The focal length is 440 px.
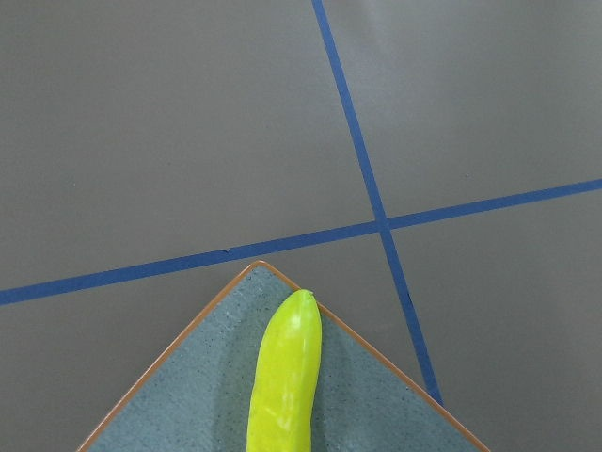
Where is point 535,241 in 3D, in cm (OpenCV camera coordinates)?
(21.8, 1.3, 40.5)

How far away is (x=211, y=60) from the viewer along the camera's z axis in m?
0.388

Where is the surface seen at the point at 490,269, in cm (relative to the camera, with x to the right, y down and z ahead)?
(16.8, 3.7, 38.7)

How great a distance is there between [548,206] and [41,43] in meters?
0.476

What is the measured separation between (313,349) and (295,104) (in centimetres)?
22.8

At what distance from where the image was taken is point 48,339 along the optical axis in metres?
0.301

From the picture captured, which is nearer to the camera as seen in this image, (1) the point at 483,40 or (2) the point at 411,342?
(2) the point at 411,342

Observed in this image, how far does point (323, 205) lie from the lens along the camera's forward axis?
371 millimetres

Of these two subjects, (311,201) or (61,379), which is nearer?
(61,379)

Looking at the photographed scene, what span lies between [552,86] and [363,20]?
215mm

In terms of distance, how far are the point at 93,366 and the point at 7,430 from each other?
2.47 inches

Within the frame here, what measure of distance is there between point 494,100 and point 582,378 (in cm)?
27.2

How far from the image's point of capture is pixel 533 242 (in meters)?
0.404

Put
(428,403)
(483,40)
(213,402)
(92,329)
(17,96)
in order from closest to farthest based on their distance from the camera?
(213,402)
(428,403)
(92,329)
(17,96)
(483,40)

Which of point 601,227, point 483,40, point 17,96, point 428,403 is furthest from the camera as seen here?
point 483,40

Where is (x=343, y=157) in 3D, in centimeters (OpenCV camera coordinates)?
(3.8, -6.2, 38.8)

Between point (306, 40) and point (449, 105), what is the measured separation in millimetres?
153

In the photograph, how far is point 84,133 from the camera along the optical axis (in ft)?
1.137

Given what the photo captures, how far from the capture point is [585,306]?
397 mm

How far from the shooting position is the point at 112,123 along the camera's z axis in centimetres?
35.4

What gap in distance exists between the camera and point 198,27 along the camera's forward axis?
395 millimetres

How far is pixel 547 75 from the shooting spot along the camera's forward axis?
46.6 centimetres

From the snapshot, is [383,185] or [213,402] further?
[383,185]
